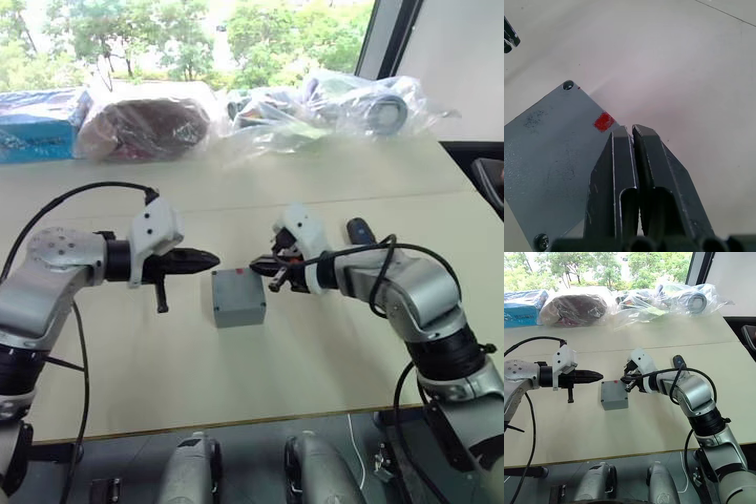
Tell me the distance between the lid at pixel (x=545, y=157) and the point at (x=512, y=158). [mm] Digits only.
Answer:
21
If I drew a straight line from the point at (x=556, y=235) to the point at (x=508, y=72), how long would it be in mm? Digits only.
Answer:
200
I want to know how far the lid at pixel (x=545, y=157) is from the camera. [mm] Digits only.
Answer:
113
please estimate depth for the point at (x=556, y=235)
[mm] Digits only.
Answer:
94
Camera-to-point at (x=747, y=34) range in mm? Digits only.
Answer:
206
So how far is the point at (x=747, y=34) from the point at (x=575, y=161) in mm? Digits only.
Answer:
204
